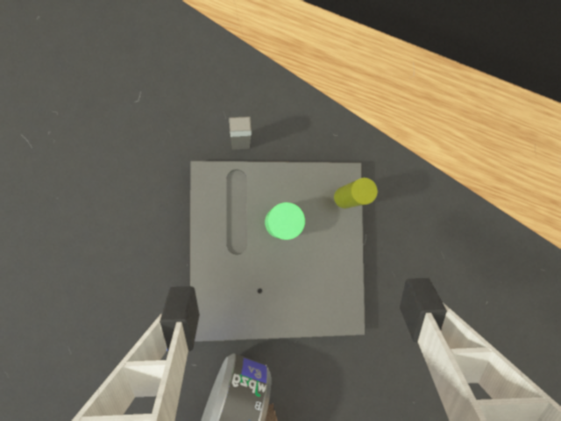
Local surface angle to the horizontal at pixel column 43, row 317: 0 deg
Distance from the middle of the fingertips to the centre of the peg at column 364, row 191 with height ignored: 9 centimeters
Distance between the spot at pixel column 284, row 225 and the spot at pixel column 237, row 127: 8 centimeters
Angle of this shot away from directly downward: 7 deg
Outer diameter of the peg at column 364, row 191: 2 centimeters
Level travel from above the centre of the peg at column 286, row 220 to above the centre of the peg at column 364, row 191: 6 centimeters
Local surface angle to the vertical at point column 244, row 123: 89 deg
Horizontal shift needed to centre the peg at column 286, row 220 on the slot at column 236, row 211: 4 centimeters
